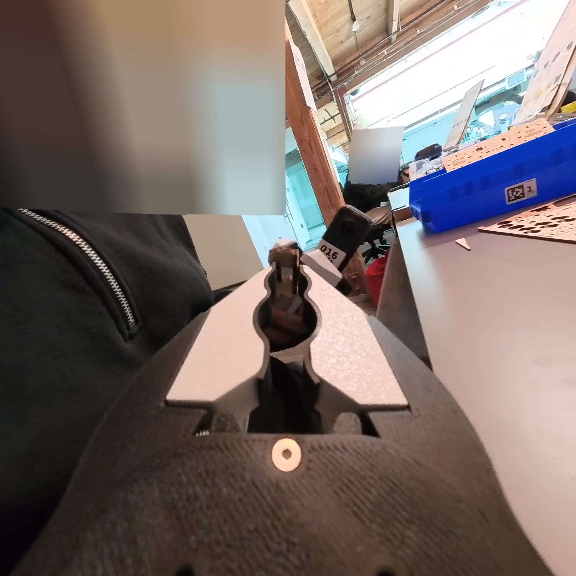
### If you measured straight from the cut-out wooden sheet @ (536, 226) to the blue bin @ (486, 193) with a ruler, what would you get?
12.7 cm

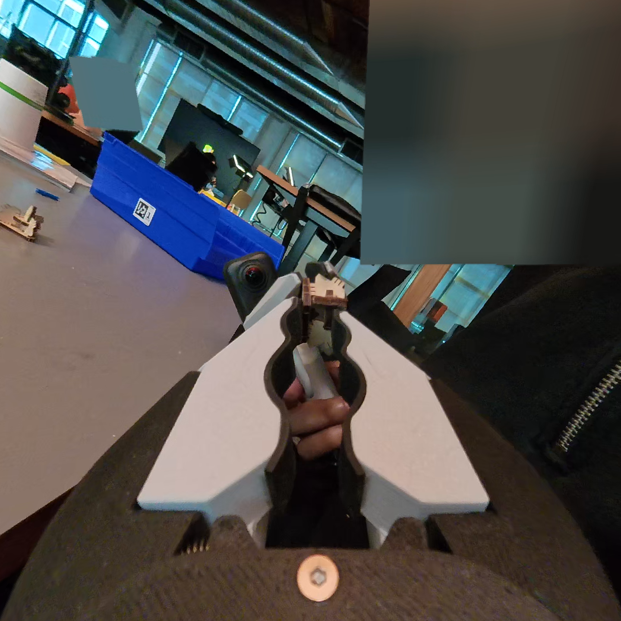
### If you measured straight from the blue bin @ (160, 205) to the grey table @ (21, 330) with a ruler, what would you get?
41.7 cm

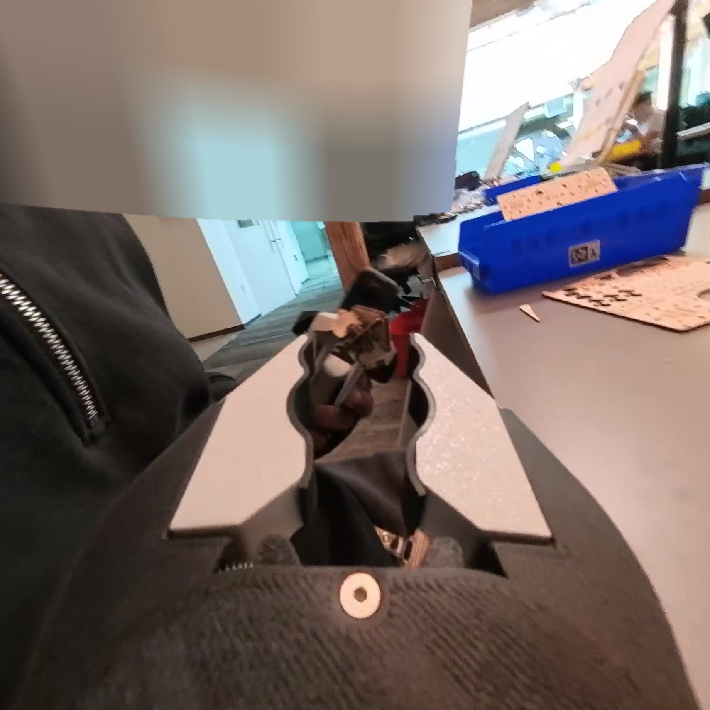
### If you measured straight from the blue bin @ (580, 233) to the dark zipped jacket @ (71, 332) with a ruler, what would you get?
56.7 cm

